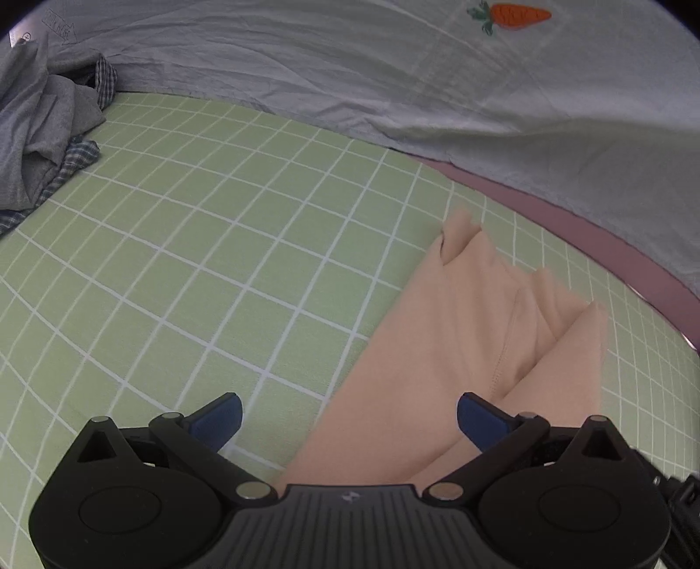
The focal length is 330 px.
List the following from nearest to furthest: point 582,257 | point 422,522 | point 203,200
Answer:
point 422,522, point 203,200, point 582,257

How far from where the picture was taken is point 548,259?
0.934 ft

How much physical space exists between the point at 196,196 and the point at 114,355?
0.466 ft

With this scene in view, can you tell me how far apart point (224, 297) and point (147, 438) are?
12.9 cm

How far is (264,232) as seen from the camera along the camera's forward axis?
227 mm

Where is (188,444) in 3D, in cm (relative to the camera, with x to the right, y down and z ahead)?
(-4.3, 3.4, 7.6)

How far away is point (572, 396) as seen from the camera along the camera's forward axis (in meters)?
0.168

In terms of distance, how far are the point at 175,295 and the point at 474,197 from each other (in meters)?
0.285

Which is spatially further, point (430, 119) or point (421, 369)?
point (430, 119)

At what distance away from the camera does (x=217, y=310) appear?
192 mm

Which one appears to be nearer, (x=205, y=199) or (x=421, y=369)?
(x=421, y=369)

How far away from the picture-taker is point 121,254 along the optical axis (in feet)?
0.640

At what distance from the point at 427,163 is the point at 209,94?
0.279 meters

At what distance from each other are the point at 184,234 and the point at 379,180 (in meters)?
0.175

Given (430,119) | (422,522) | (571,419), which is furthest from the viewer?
(430,119)

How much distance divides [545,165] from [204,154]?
34.3 centimetres

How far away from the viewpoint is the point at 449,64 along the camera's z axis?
0.733 feet

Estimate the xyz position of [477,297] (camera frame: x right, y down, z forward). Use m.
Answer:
(0.092, -0.015, 0.222)

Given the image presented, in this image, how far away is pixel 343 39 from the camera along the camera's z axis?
238 millimetres

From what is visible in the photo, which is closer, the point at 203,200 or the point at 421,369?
the point at 421,369

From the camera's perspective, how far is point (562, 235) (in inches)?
12.12

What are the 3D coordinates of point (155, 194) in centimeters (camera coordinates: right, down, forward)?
(-16.3, -10.5, 22.7)

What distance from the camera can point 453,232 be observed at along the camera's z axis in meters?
0.236
